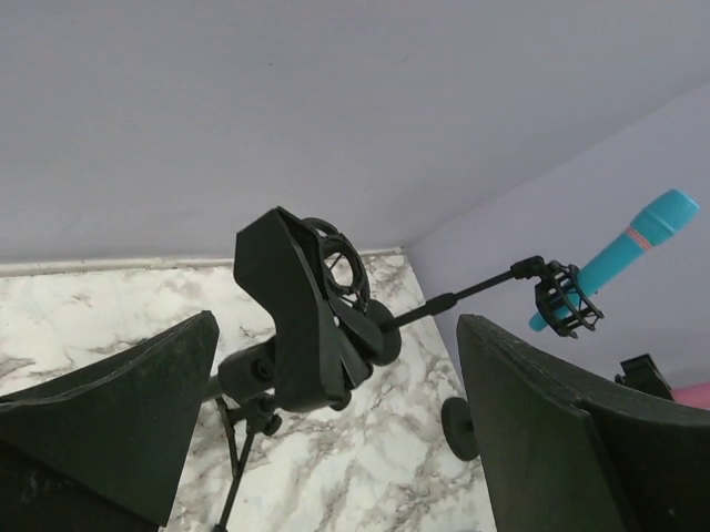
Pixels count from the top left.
In this image, is pixel <469, 428> over 100 centimetres away from the camera? no
How far does pixel <195, 222> lie from the point of view of this shot? Round it. 43 centimetres.
If I drew a straight line from pixel <443, 366> to pixel <528, 480>, how long would it be? Round it. Looks like 76 centimetres.
Tell which is farther away: pixel <443, 366> or pixel <391, 371>. Pixel <443, 366>, I'd say.
